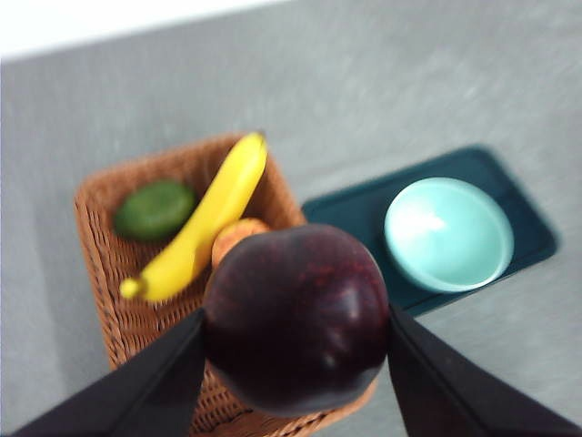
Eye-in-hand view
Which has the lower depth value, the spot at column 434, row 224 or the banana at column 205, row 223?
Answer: the banana at column 205, row 223
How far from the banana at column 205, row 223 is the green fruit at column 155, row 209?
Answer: ~48 mm
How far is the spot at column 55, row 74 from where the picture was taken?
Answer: ~548 mm
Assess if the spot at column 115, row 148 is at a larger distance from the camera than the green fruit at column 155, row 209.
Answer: yes
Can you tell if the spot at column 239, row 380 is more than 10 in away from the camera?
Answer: no
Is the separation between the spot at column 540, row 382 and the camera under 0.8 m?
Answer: yes
